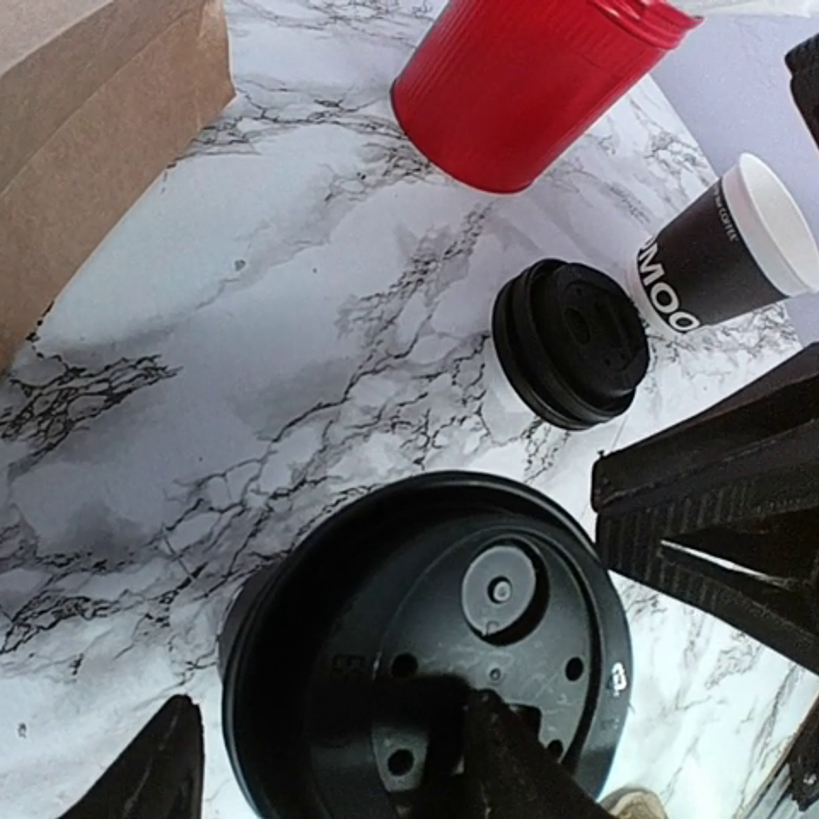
If you packed items into a bag while scanning the picture left to right, would the lid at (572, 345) go in after the cup?
no
If you kept only the pixel columns with index above width / 2, would the cup still be visible?
yes
After the wrist spins the camera 360 degrees about its viewing axis, where does the lid appear, right or left?
right
